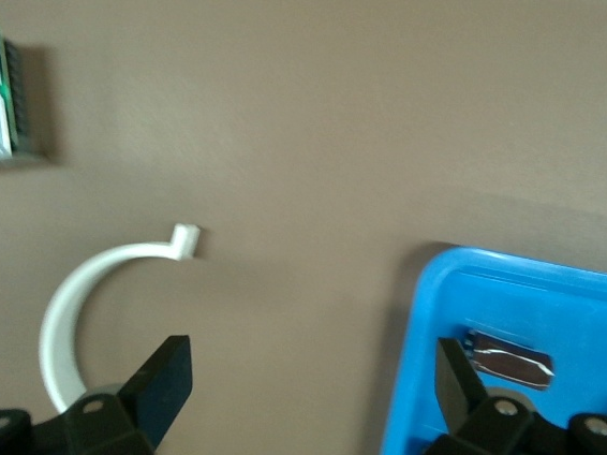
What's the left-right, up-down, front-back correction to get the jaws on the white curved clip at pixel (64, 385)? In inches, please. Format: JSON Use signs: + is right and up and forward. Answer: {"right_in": -8, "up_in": -4, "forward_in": 6}
